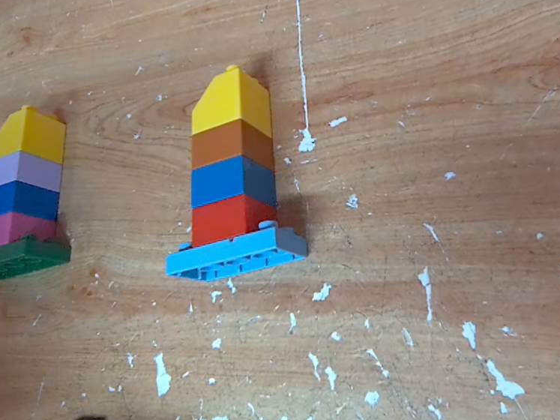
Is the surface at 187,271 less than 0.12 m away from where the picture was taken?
No.
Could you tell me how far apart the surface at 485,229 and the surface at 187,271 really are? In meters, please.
0.153 m
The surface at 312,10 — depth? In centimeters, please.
It's roughly 30.0 cm from the lens.
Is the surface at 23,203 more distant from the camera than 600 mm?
No.
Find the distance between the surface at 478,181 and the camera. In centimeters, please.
Estimated at 22.7 cm.
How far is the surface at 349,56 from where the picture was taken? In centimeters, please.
Looks like 27.9 cm.
